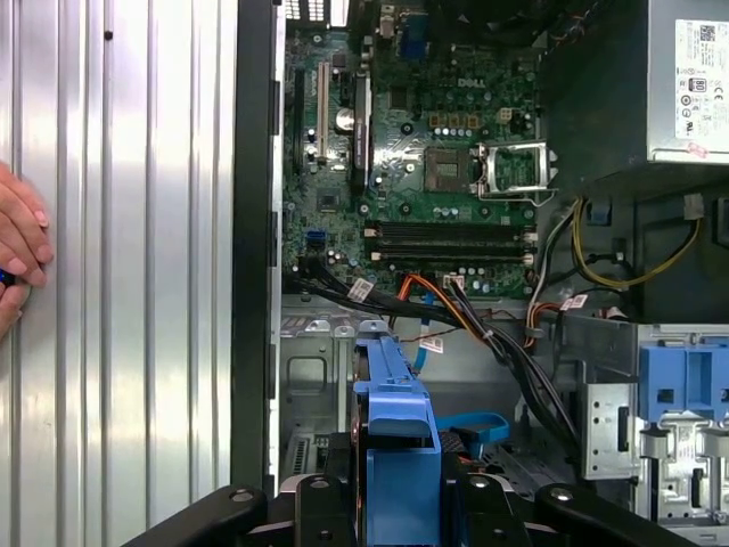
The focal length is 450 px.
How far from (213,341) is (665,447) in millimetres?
365

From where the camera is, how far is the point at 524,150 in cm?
43.0

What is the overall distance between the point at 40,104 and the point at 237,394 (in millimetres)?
361

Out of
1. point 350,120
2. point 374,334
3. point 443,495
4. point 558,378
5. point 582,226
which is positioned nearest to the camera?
point 443,495

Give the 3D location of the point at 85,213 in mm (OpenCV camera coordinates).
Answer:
(-258, -62, 418)

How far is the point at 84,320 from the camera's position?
41.8 centimetres

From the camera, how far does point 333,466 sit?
0.130m

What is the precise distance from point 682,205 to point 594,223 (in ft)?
0.255

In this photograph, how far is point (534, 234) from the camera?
41.2 centimetres

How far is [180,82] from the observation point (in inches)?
16.72

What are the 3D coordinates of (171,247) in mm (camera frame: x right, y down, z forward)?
(-180, -30, 423)

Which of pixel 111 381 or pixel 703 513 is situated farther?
pixel 111 381

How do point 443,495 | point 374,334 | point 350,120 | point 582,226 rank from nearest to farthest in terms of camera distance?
point 443,495
point 374,334
point 350,120
point 582,226

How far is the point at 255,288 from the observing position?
25.5 cm

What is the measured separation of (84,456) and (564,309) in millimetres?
450

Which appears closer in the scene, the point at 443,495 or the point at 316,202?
the point at 443,495

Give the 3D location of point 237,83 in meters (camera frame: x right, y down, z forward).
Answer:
(-0.071, -0.111, 0.254)

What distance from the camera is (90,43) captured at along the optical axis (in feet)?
1.375

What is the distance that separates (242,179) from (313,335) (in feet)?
0.329

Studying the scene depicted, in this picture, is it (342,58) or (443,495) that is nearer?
(443,495)

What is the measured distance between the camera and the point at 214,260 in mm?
426

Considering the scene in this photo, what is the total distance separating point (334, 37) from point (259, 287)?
0.283 meters

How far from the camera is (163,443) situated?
422 mm
